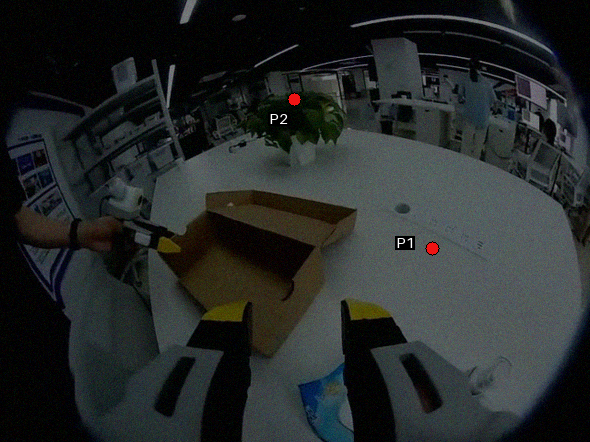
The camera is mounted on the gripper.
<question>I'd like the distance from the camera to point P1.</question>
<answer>30.3 cm</answer>
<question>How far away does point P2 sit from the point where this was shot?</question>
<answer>54.4 cm</answer>
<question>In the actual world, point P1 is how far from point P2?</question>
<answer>57.2 cm</answer>
